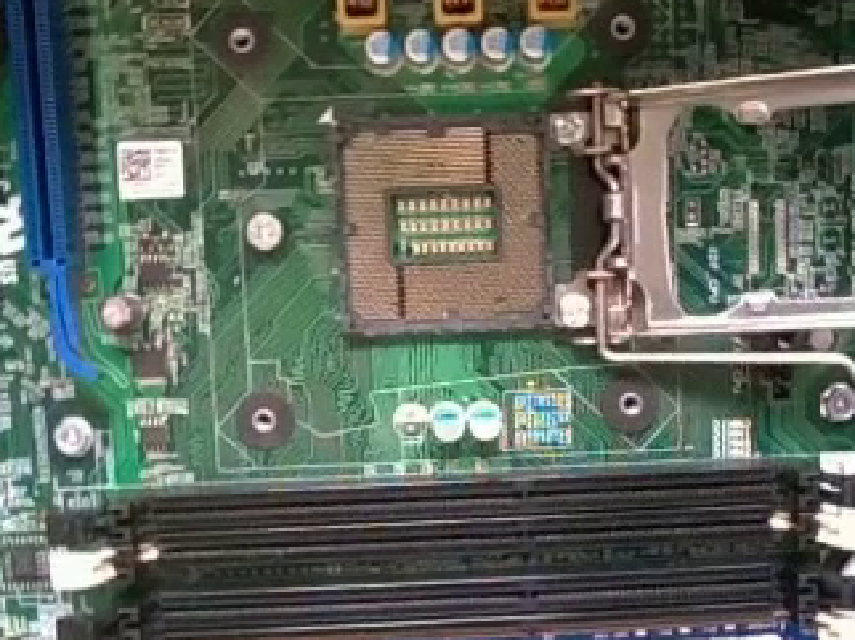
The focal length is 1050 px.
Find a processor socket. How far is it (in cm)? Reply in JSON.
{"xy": [439, 224], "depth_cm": 21.0}
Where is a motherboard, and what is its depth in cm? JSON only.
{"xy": [280, 349], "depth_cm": 21.3}
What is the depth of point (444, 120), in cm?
20.6
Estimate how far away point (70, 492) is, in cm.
21.6
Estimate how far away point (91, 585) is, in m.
0.20
